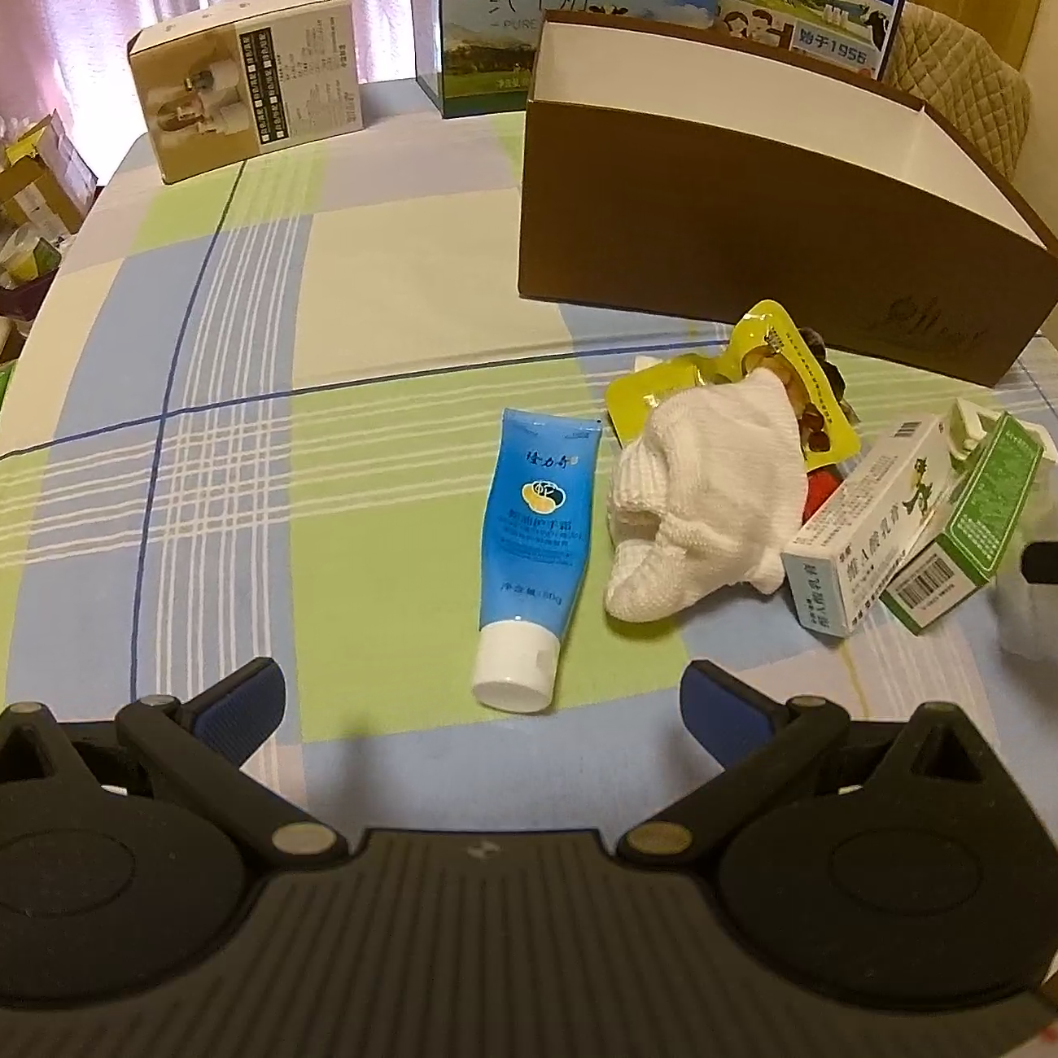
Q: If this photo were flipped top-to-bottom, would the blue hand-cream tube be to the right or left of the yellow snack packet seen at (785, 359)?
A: left
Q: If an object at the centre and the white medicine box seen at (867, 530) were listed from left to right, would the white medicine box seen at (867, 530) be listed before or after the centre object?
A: after
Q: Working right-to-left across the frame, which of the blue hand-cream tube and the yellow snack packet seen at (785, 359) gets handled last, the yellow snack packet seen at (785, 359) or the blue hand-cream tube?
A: the blue hand-cream tube
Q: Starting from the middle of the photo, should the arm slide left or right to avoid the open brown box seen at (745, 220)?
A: left
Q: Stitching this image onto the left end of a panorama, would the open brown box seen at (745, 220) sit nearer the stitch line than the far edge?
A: yes
